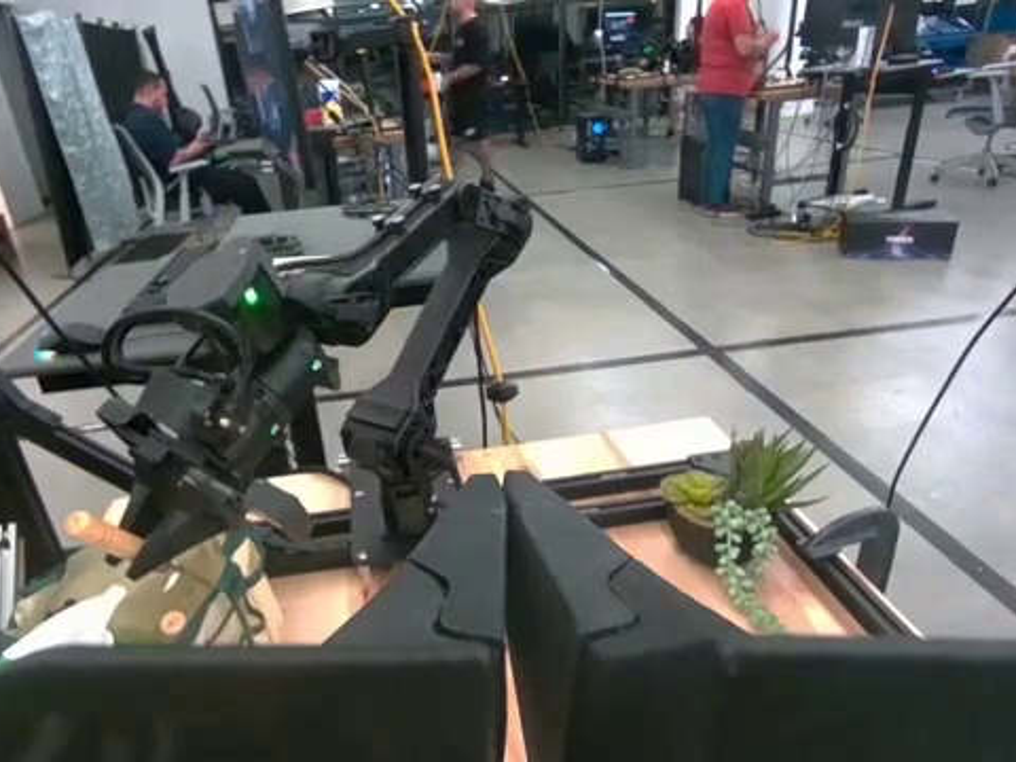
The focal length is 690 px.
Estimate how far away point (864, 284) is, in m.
3.54
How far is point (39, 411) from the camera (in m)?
0.60
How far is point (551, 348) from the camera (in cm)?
320.9
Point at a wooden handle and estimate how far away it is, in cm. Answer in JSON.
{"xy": [89, 530], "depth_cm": 45.2}
